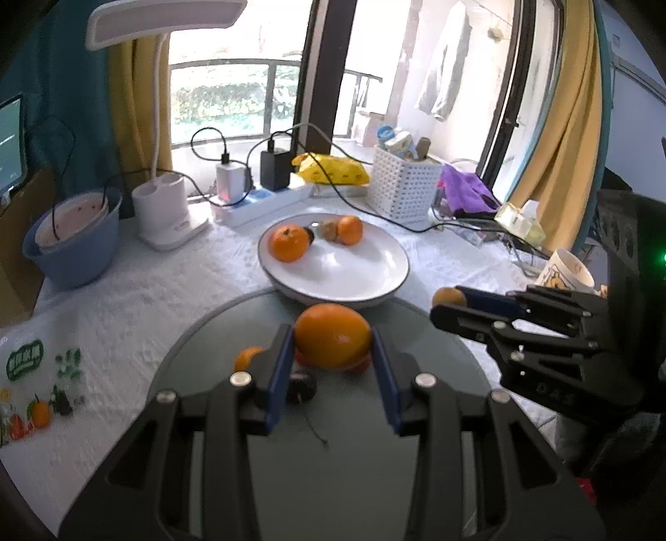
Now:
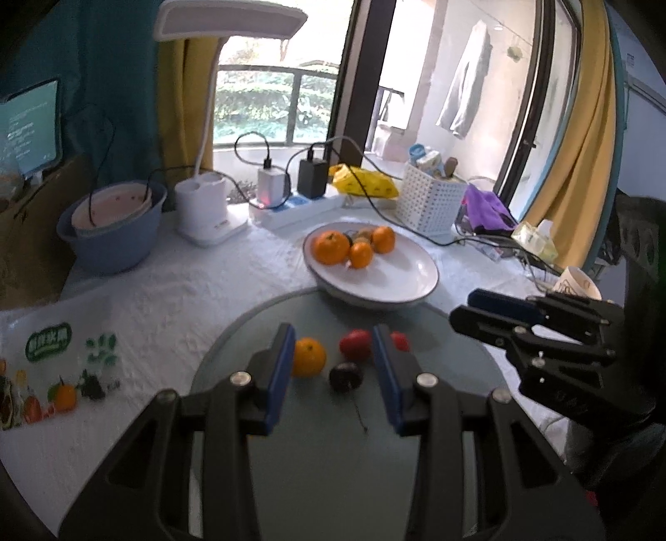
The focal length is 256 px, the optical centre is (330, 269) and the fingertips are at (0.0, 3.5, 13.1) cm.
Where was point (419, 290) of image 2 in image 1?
[386, 285]
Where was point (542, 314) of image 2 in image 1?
[523, 308]
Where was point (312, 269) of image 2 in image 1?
[266, 269]
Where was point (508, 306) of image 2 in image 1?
[488, 302]
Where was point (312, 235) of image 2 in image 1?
[270, 230]
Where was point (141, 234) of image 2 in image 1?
[101, 244]
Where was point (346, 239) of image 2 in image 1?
[305, 233]
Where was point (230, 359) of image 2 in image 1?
[186, 368]
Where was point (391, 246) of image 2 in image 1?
[359, 237]
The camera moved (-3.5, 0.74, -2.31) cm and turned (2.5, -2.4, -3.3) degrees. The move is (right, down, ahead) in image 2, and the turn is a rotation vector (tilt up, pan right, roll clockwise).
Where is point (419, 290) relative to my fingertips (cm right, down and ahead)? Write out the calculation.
In image 1: (386, 285)
Lens distortion: too large to triangulate
Estimated depth ≈ 30.4 cm
Right of the camera ≈ 11.1 cm
Down from the camera ≈ 2.7 cm
From the fingertips = (right, down, depth) - fingertips = (11.1, 2.7, 30.4) - (0.0, 3.5, 13.1) = (11.1, -0.8, 17.3) cm
Would the fingertips close on that exact spot? no
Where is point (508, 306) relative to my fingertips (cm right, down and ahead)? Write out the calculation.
In image 1: (488, 302)
Lens distortion: too large to triangulate
Estimated depth ≈ 14.1 cm
Right of the camera ≈ 12.0 cm
Down from the camera ≈ 2.6 cm
From the fingertips = (right, down, depth) - fingertips = (12.0, 2.6, 14.1) - (0.0, 3.5, 13.1) = (12.0, -0.9, 1.0) cm
Would the fingertips close on that exact spot? no
